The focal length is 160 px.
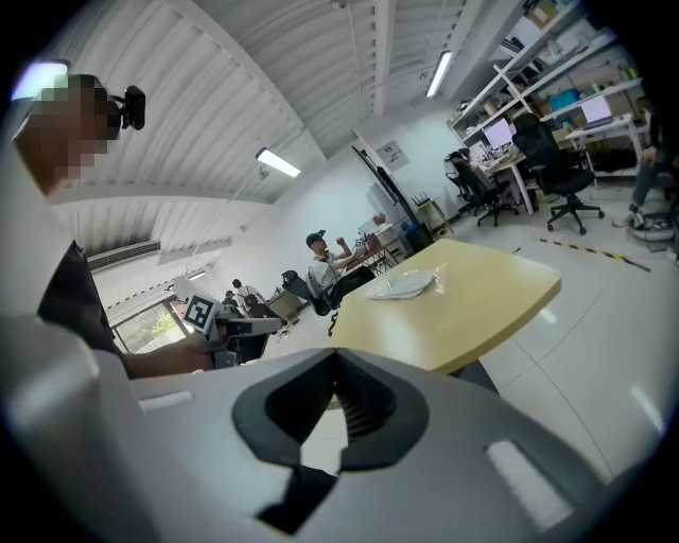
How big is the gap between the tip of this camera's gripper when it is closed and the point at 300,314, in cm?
426.8

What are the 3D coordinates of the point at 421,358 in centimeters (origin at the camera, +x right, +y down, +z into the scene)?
(16.1, 17.0, 26.6)

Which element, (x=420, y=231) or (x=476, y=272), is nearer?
(x=476, y=272)

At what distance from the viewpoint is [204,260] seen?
413.8 cm

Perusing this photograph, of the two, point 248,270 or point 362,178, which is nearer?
point 362,178

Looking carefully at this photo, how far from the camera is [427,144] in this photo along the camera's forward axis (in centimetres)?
267.5

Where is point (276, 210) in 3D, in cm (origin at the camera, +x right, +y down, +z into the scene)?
(-160.3, -157.1, 386.7)

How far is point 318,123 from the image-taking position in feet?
7.322

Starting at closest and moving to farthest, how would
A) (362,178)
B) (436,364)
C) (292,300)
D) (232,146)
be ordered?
(436,364) < (232,146) < (362,178) < (292,300)

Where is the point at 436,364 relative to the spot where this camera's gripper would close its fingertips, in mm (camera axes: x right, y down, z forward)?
(181, 113, 128)

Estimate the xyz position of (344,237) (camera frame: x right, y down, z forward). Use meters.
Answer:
(0.141, -0.791, 3.676)

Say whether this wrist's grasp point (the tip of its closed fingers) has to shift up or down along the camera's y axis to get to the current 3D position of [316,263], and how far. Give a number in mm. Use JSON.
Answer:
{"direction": "up", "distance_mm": 143}

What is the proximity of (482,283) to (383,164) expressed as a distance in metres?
3.570

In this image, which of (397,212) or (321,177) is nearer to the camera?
(397,212)

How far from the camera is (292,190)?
144.43 inches

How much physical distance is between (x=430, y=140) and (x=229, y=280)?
6736 mm

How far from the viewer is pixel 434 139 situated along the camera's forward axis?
8.540ft

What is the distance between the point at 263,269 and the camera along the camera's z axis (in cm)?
432.2

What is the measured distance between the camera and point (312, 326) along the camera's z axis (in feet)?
9.798

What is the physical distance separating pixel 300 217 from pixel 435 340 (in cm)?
394.9

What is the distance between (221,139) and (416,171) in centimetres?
349.6

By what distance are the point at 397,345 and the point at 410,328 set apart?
56 millimetres

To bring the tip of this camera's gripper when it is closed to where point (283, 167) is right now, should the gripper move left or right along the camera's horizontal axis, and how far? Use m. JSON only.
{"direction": "left", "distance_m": 0.900}

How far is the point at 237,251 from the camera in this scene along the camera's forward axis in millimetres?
4389

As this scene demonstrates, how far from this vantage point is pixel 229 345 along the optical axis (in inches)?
10.89

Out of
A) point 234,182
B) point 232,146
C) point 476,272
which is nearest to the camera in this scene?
point 476,272

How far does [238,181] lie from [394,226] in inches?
118.34
